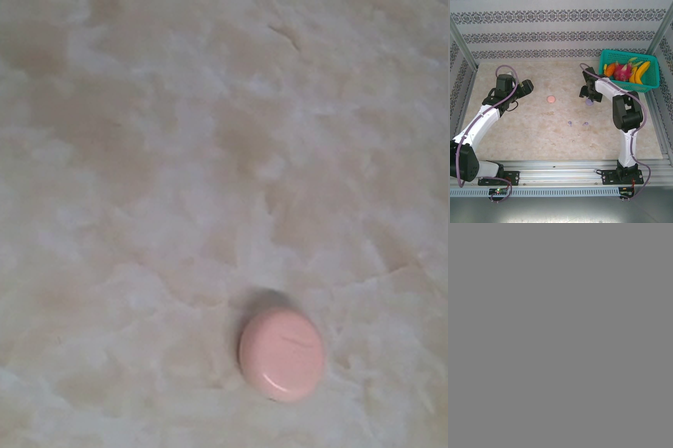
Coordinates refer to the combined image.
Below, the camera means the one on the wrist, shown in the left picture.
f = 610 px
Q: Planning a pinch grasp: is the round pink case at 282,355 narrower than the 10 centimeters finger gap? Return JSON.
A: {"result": true}
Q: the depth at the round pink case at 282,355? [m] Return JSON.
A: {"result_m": 0.317}
